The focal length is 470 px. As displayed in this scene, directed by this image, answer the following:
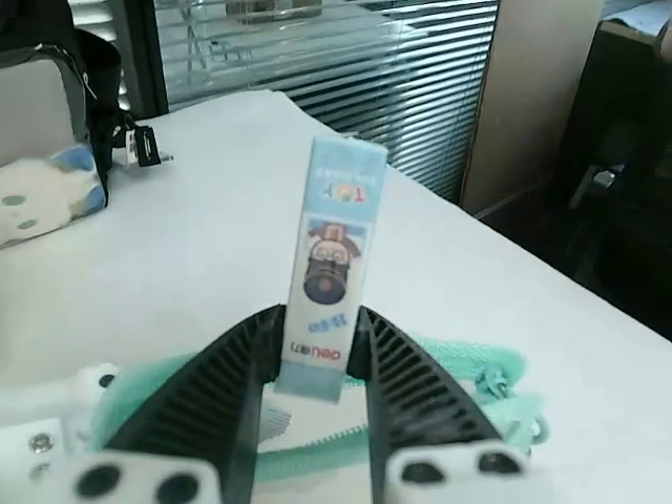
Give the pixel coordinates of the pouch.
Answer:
(508, 410)

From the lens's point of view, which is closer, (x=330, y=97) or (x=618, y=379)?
(x=618, y=379)

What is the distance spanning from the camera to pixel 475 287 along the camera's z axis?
0.444 metres

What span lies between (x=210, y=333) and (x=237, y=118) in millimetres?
361

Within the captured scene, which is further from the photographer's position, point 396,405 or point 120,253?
point 120,253

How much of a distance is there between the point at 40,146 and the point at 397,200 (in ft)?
1.125

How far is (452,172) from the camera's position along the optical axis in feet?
3.634

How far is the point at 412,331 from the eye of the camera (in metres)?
0.400

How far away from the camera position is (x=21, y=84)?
0.358m

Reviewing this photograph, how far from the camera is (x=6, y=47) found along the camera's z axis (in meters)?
0.337

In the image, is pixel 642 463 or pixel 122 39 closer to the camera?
pixel 642 463

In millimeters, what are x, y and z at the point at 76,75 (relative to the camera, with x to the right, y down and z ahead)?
(-222, -145, 387)

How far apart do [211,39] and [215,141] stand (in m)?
0.177

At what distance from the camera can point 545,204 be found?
114.9 centimetres

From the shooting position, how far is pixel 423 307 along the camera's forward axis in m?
0.420

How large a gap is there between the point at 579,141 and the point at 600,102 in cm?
9.1

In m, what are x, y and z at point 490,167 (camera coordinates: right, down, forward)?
(0.282, -0.167, 0.932)

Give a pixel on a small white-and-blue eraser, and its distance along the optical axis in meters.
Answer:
[331,263], 0.120 meters

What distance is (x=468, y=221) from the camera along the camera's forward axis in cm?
51.5
